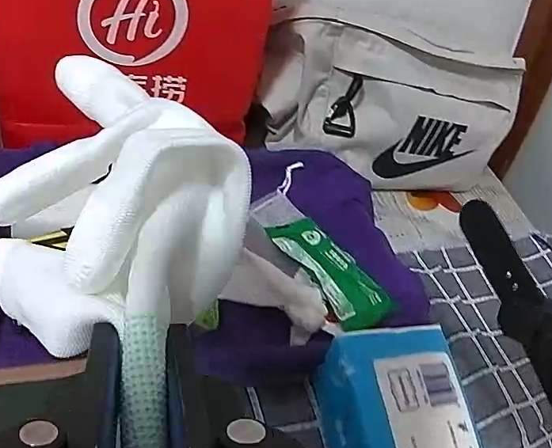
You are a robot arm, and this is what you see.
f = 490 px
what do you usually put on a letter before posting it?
A postage stamp

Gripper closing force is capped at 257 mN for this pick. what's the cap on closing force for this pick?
257 mN

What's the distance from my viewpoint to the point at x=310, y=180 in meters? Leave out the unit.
0.470

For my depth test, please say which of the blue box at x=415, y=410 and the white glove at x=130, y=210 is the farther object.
blue box

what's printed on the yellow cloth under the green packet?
The cloth under the green packet is purple, not yellow.

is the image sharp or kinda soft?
It's a bit soft and grainy, but the main objects are still easy to make out.

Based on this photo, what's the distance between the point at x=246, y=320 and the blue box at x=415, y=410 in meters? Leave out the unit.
0.141

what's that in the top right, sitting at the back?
It's an off-white Nike bag with a black clip on it.

